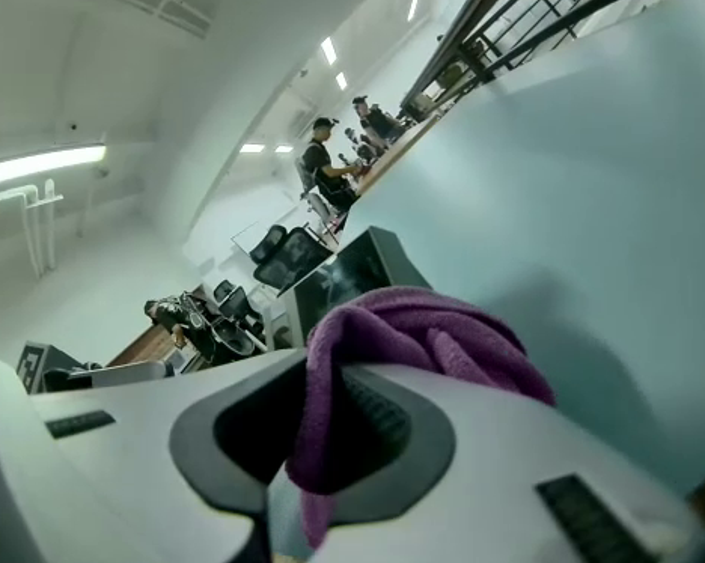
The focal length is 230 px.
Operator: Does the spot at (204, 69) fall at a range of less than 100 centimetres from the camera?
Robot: no
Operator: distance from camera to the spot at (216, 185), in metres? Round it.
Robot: Its depth is about 2.53 metres.
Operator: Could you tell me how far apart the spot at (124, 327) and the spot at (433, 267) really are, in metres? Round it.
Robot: Best guess: 3.32 metres.
